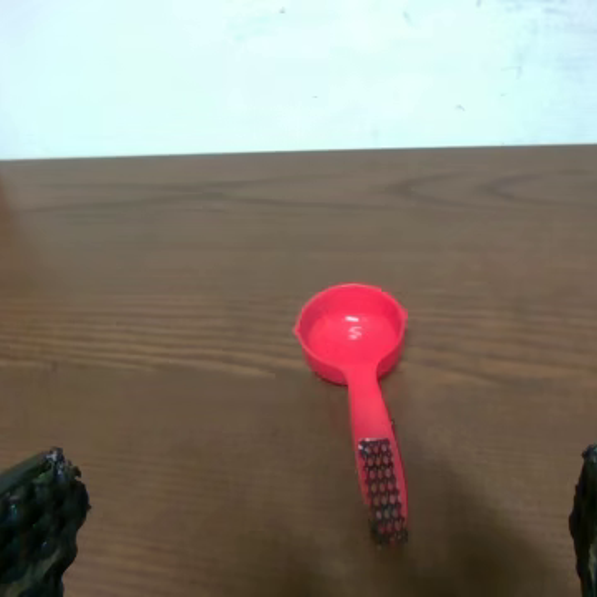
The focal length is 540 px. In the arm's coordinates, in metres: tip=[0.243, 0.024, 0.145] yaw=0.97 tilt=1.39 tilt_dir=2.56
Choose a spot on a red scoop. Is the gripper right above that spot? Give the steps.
Red scoop: pixel (368, 407)
Going straight down, the gripper lands: below the picture
Gap right in the picture: about 0.007 m
Gap up in the picture: about 0.135 m
Picture right, in the arm's axes = (cos(yaw), sin(yaw)) = (cos(0.97), sin(0.97)) = (0.565, 0.825)
Picture up, in the arm's axes = (-sin(yaw), cos(yaw)) = (-0.825, 0.565)
Move = gap right * picture right + gap up * picture up = 0.007 * (0.565, 0.825) + 0.135 * (-0.825, 0.565) = (-0.107, 0.082) m
Target = tip + move = (0.243, 0.024) + (-0.107, 0.082) = (0.136, 0.106) m
Distance to move = sqrt((-0.107)^2 + 0.082^2) = 0.135 m
Lined up (within 0.02 m)? 0.135 >= 0.02, so no
